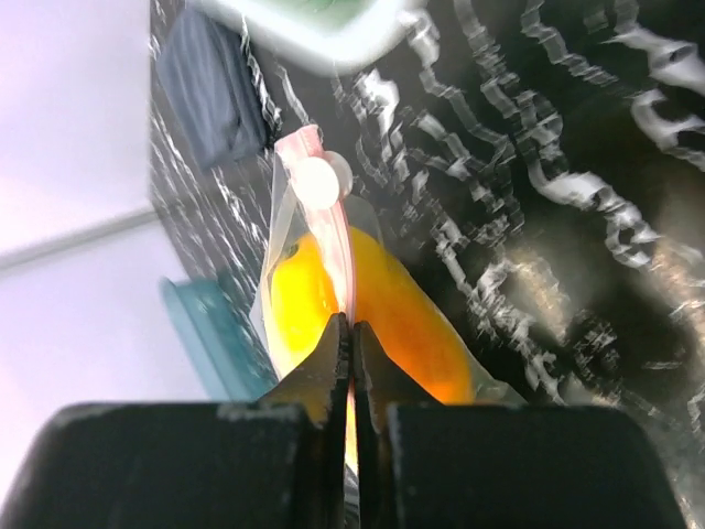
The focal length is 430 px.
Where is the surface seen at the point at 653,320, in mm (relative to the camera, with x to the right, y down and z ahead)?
(139, 24, 200)

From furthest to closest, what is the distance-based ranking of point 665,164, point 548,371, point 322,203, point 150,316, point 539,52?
1. point 150,316
2. point 548,371
3. point 539,52
4. point 665,164
5. point 322,203

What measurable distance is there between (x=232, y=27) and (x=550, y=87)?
1.047 feet

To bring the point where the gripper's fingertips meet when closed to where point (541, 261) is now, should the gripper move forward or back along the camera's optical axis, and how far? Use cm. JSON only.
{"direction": "forward", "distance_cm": 8.8}

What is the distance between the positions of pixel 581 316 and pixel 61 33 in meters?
0.66

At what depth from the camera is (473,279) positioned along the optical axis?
0.28m

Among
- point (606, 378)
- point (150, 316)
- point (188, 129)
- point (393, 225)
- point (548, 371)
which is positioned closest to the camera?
point (606, 378)

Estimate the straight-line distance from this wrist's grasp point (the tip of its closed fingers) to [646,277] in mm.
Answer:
143

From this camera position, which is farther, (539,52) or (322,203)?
(539,52)

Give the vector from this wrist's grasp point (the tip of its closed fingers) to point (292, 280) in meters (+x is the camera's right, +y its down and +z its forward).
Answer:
(-0.022, -0.015, 0.008)

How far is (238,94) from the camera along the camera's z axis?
0.41m

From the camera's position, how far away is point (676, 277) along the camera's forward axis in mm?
185

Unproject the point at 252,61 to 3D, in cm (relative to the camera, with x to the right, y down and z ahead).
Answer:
(-9.7, -19.5, 40.1)

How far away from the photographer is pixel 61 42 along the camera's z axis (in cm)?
54.3

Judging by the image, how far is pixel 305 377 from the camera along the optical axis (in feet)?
0.30

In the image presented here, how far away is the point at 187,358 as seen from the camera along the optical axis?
1.02 metres

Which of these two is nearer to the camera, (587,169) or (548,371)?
(587,169)

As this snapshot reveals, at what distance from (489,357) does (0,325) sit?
3.378ft

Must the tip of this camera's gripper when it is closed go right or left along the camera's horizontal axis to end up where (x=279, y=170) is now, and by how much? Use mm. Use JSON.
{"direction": "left", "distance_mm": 78}

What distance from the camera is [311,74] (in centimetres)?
33.7

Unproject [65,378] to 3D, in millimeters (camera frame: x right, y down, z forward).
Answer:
(-625, 234, 915)

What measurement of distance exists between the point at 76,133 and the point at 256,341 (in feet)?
1.50

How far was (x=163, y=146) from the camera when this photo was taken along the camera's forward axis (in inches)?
29.88

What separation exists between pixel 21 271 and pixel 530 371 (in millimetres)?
1076

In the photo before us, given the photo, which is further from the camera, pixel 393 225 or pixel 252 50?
pixel 252 50

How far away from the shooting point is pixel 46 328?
0.93 metres

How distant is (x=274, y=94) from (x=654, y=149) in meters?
0.31
